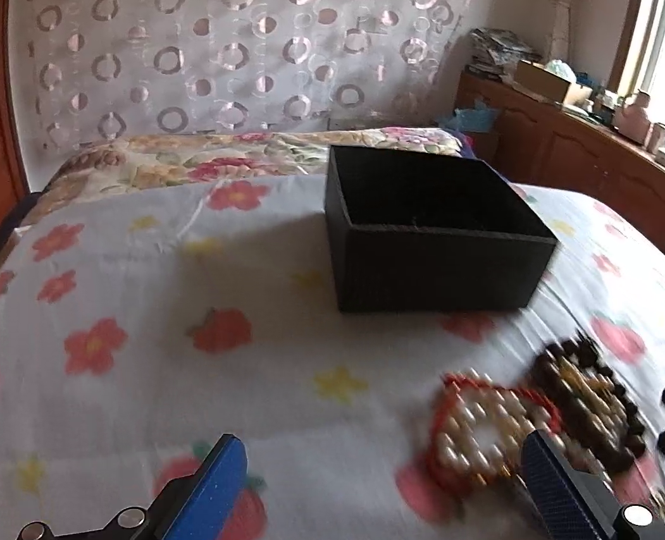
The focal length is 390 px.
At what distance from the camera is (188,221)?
0.973ft

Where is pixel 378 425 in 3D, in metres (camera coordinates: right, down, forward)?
(0.019, 0.069, 0.163)

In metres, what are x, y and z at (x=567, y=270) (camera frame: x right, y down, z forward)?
(0.192, -0.006, 0.281)

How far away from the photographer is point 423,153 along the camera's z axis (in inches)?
11.41

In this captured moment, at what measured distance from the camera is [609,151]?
117.9 centimetres

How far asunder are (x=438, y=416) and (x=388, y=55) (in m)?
2.090

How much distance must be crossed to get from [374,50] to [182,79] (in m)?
0.972

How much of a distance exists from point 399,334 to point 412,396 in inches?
1.66

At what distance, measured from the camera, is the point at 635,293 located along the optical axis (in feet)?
0.878

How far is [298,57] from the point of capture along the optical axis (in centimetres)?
177.1

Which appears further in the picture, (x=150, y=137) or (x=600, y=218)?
(x=150, y=137)

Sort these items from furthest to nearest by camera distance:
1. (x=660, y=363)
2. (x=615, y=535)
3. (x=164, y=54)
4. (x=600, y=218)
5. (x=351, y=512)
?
(x=164, y=54), (x=600, y=218), (x=660, y=363), (x=351, y=512), (x=615, y=535)

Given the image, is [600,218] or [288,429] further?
[600,218]

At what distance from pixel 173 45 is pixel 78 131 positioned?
25.17 inches

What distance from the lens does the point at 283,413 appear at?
0.165m

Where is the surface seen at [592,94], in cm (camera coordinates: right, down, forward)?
(121.0, -93.0, 146.0)

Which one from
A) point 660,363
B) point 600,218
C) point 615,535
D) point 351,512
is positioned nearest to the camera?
point 615,535

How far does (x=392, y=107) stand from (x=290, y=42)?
26.65 inches

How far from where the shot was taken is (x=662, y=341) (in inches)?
8.66

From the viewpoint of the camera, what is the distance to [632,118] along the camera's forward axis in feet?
3.979

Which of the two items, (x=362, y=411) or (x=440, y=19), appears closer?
(x=362, y=411)

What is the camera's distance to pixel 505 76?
1.720m

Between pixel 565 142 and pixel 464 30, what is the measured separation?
0.963m
